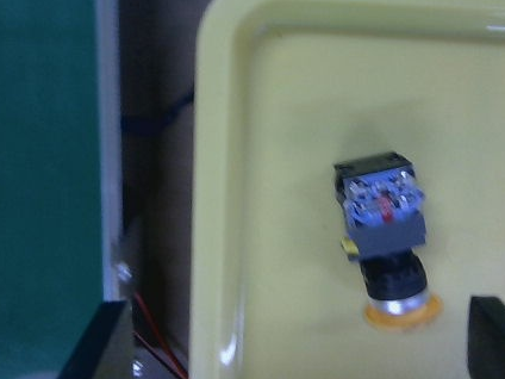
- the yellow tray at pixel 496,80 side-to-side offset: right by 10.6 centimetres
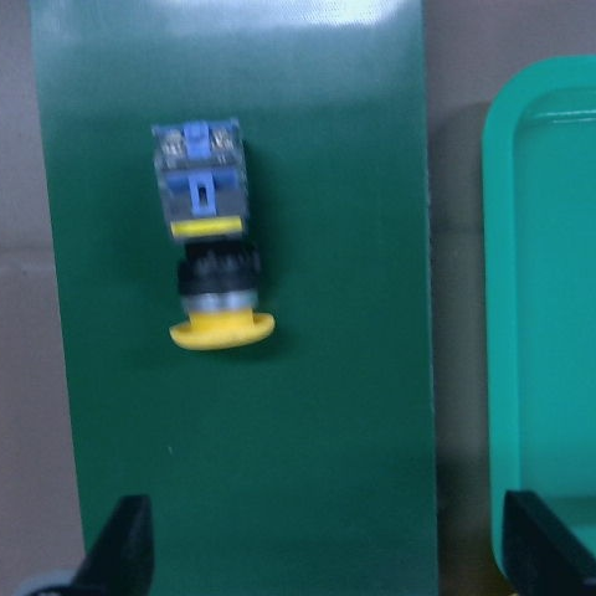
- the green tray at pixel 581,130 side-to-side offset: right by 13.7 centimetres
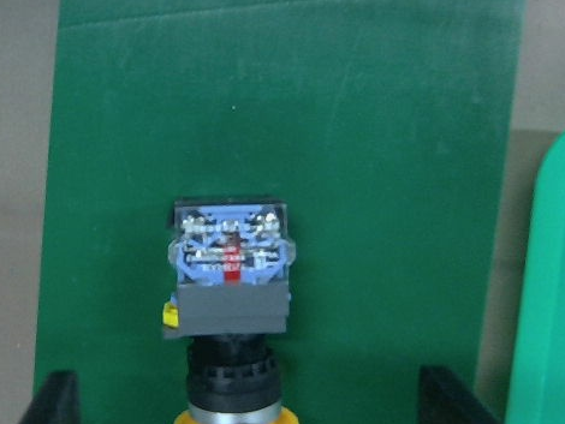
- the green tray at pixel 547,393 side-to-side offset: right by 13.1 centimetres
